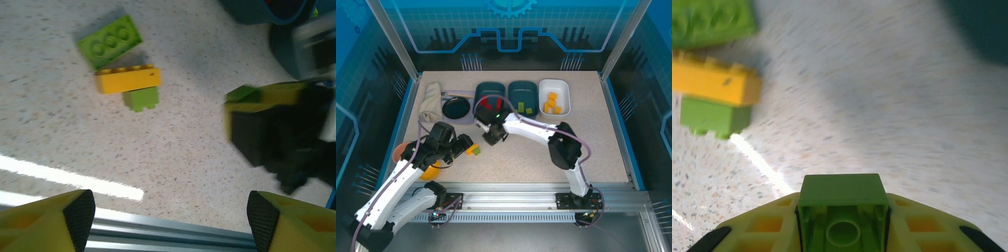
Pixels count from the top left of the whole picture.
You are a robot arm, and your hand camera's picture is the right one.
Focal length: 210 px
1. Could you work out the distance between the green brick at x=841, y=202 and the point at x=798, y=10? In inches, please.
5.3 in
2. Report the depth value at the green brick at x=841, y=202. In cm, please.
7.4 cm
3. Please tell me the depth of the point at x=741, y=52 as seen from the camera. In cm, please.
15.0 cm
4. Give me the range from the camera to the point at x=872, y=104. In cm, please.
15.8 cm
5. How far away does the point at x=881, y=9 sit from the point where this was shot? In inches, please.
5.8 in
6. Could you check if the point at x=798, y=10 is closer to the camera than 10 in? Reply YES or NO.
YES
